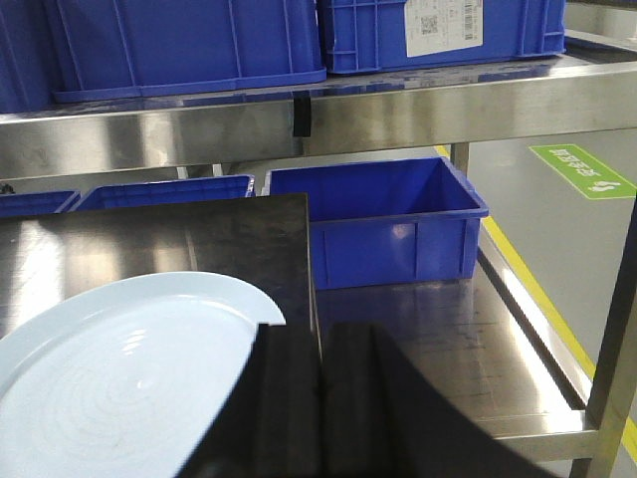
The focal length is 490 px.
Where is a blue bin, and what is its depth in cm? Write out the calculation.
Location: (131, 194)
Endpoints: (82, 199), (252, 185)
Apparent size = √((252 - 82)² + (199 - 185)²) = 171 px
Actual size ≈ 38.2 cm
Depth = focal length × actual size / apparent size = 490 × 38.2 / 171 = 109.5 cm
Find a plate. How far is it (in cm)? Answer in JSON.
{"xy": [120, 375], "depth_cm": 29.7}
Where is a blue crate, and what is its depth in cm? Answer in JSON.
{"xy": [392, 221], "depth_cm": 106.8}
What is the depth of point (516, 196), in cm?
259.8
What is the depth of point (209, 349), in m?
0.316
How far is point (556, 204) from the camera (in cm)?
245.9
